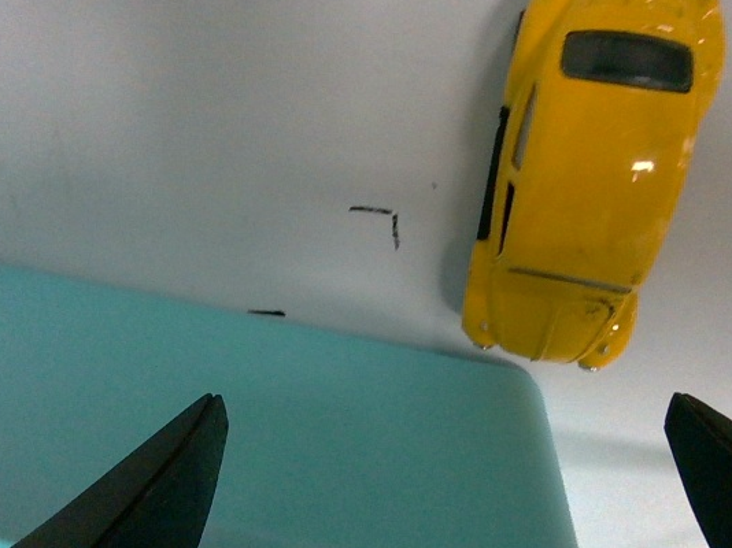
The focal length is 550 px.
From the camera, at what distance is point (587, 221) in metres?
0.12

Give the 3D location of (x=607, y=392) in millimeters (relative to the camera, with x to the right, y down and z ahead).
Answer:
(78, 38, 173)

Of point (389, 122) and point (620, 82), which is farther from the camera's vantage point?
point (389, 122)

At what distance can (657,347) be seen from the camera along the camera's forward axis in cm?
16.3

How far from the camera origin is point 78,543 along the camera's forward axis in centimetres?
6.5

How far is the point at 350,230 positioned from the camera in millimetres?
174

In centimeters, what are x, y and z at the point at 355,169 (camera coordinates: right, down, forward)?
(-0.3, -3.1, 16.5)

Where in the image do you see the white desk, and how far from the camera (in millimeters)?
(156, 111), 173 millimeters

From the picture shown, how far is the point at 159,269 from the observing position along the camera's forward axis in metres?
0.20

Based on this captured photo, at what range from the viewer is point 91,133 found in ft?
0.60

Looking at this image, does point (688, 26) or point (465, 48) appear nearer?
point (688, 26)

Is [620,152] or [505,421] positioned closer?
[620,152]

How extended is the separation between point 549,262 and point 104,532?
98 mm

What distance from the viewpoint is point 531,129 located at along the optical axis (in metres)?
0.11

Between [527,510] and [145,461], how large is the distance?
3.26 inches

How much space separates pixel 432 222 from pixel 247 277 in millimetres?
68

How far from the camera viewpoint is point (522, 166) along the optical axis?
0.12 metres

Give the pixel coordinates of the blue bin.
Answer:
(294, 467)

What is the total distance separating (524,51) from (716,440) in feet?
0.28
